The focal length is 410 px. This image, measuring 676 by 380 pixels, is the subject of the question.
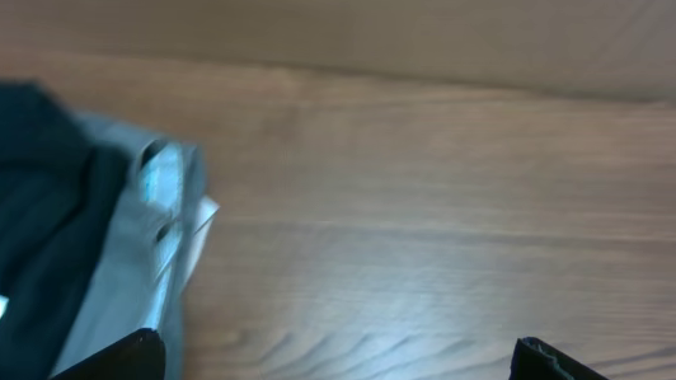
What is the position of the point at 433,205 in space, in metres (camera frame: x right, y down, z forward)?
(0.087, 0.014, 0.375)

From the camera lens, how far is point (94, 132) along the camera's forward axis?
0.854 ft

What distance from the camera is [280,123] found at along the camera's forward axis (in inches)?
15.54

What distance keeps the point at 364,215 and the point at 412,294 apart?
79 millimetres

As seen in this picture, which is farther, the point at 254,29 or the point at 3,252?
the point at 254,29

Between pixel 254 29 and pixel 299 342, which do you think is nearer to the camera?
pixel 299 342

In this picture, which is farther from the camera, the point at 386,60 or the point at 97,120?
the point at 386,60

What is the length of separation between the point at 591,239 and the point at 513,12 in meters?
0.22

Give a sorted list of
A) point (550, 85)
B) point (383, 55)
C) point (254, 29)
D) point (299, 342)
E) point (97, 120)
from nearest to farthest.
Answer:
point (97, 120)
point (299, 342)
point (254, 29)
point (383, 55)
point (550, 85)

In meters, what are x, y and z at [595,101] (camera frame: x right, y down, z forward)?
(0.279, -0.096, 0.447)

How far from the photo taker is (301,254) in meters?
0.34

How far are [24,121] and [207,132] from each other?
0.17 metres

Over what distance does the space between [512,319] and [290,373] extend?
0.615 feet

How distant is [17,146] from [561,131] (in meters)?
0.45

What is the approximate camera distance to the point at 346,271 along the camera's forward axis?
0.34m

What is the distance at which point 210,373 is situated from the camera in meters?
0.30

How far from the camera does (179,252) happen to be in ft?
0.90

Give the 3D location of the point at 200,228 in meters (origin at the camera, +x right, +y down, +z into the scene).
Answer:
(-0.112, 0.031, 0.335)

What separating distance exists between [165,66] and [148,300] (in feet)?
0.83

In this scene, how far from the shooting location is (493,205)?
38.2cm

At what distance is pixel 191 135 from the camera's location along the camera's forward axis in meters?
0.38

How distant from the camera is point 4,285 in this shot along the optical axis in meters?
0.22

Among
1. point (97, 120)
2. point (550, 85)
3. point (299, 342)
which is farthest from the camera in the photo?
point (550, 85)
